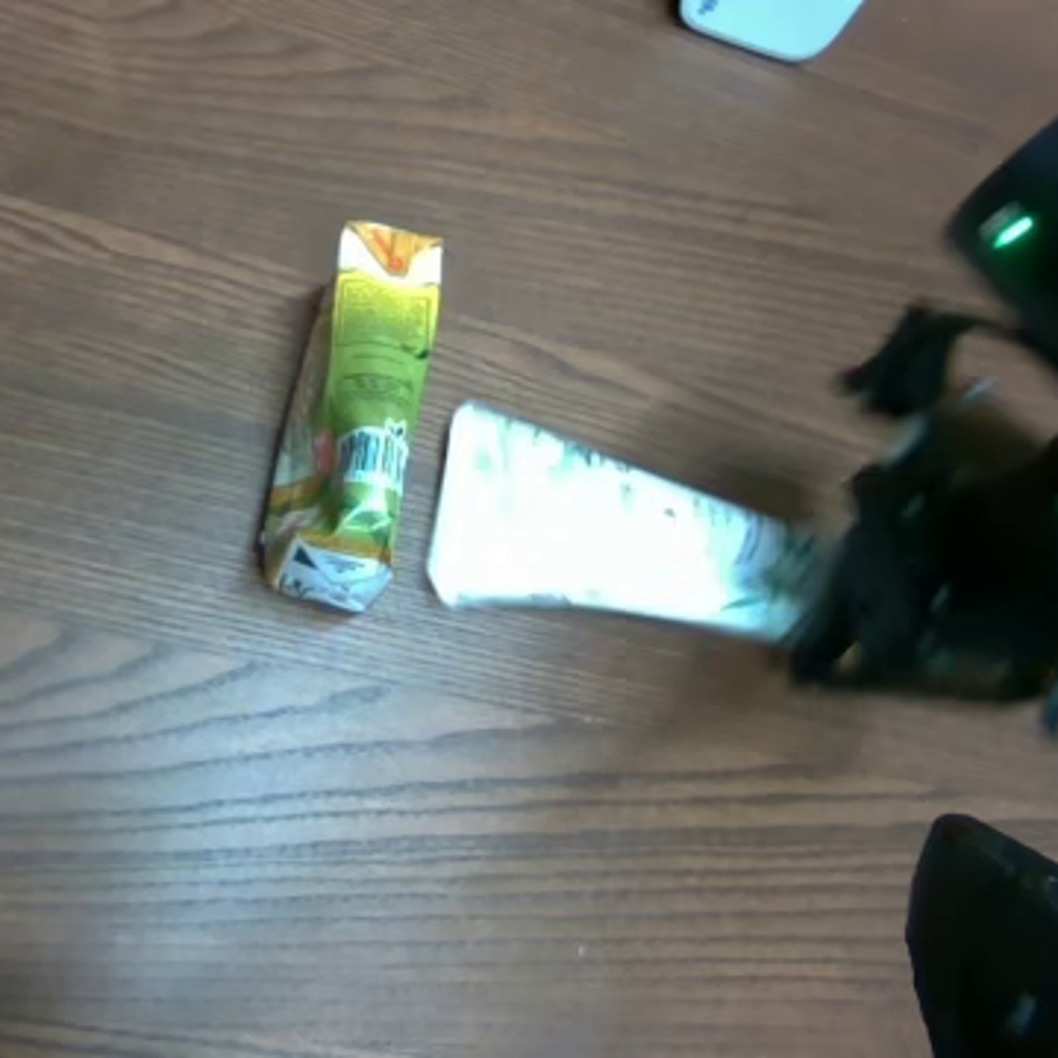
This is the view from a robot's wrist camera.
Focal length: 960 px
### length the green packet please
141mm

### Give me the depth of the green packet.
306mm

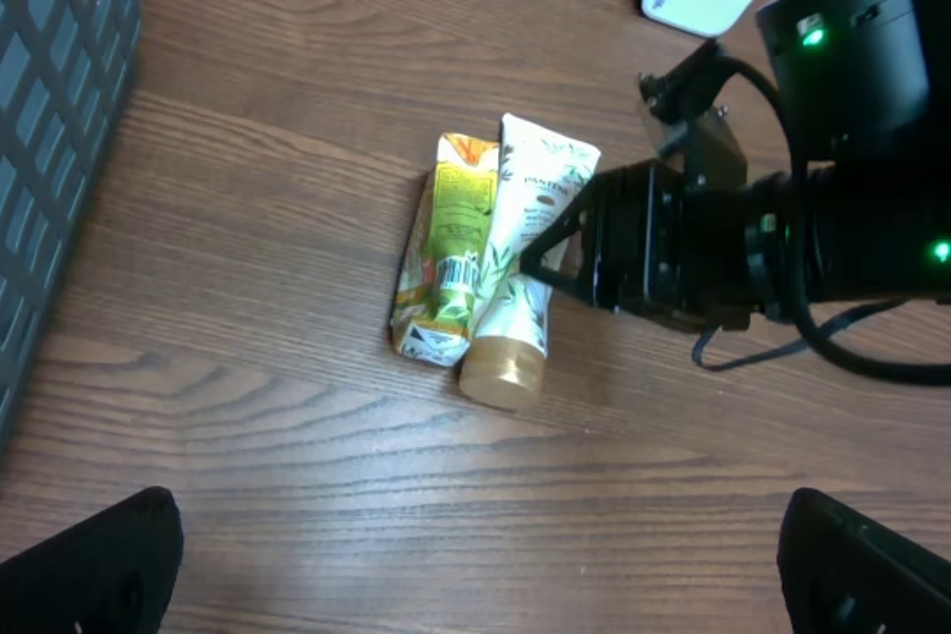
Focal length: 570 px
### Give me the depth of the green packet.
311mm

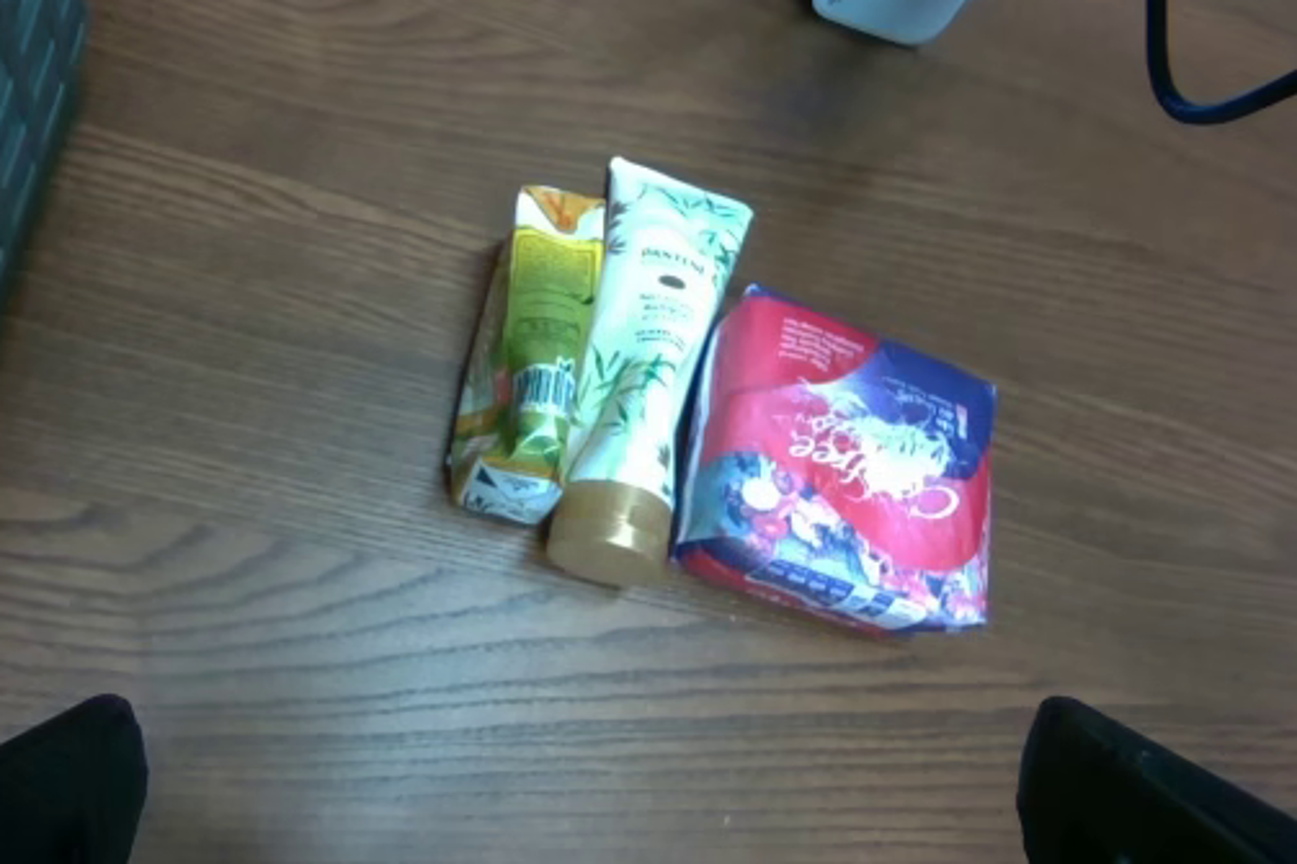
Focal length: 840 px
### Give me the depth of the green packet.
310mm

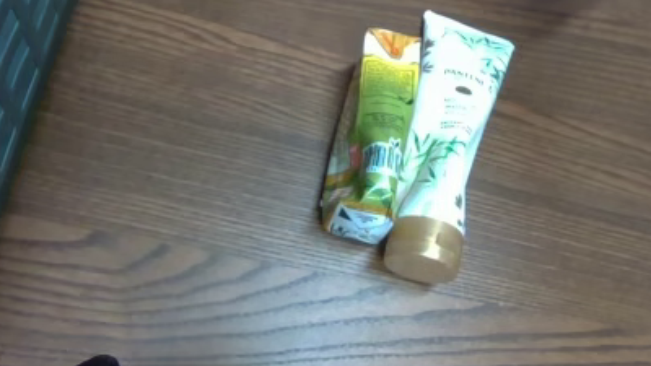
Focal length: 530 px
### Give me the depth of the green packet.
311mm

